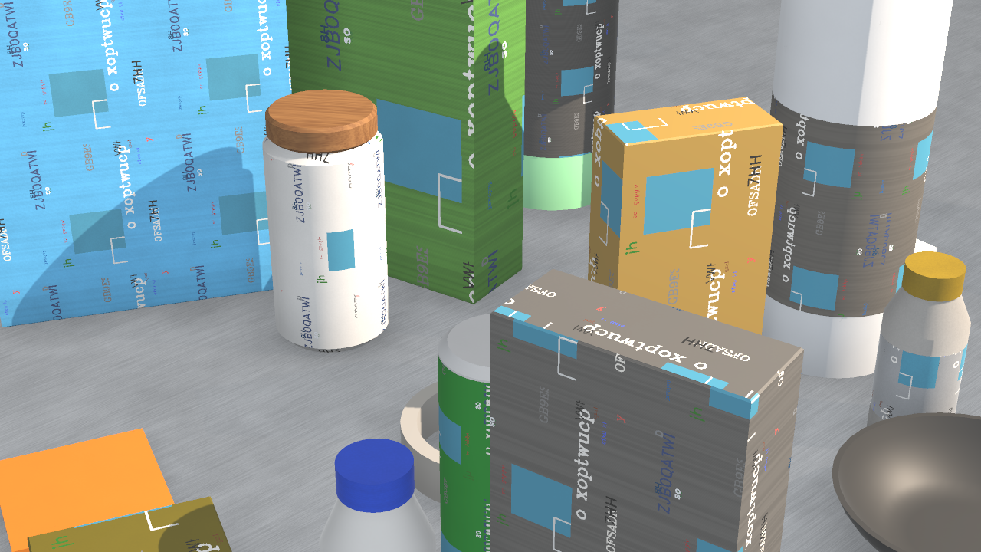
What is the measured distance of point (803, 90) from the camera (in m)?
0.782

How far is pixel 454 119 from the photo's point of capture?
870 millimetres

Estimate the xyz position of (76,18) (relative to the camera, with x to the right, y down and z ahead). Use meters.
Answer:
(-0.230, -0.143, 0.823)

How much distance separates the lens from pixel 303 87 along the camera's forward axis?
92.8 centimetres

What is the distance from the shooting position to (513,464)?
541 mm

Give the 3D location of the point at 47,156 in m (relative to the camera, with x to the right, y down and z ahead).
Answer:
(-0.255, -0.069, 0.854)

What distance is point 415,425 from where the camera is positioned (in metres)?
0.760

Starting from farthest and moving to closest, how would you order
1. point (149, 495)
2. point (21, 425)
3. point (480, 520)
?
1. point (21, 425)
2. point (149, 495)
3. point (480, 520)

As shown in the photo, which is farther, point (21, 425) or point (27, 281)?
point (27, 281)

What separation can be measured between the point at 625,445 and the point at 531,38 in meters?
0.526

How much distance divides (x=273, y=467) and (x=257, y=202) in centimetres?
20.1

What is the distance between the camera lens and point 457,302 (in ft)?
3.031

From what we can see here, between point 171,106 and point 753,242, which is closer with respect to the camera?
point 753,242

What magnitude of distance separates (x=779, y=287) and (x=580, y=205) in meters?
0.236

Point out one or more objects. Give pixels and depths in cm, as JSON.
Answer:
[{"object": "jar", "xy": [326, 219], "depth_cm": 82.3}]

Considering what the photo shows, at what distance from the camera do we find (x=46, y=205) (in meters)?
0.867

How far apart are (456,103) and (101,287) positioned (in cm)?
24.4

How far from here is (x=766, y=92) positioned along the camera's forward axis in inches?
48.95
